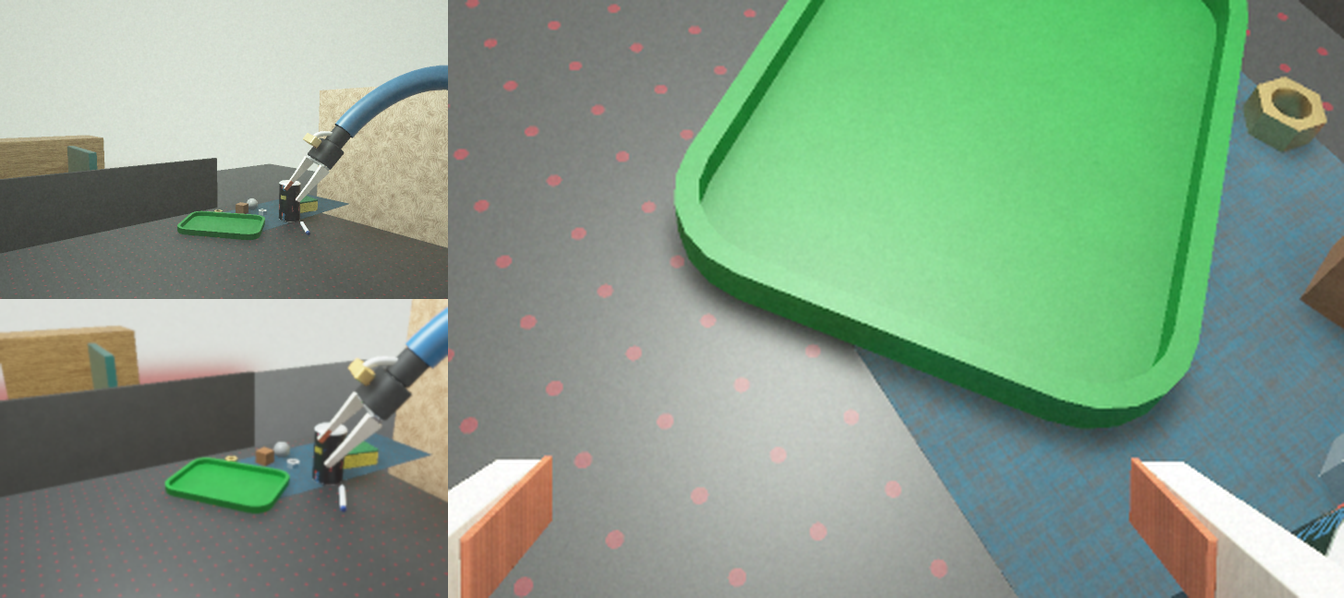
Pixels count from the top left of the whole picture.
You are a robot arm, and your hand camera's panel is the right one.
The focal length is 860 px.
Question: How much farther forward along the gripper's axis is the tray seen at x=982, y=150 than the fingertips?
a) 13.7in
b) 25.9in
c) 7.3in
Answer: c)

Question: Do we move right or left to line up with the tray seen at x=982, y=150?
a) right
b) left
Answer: a)

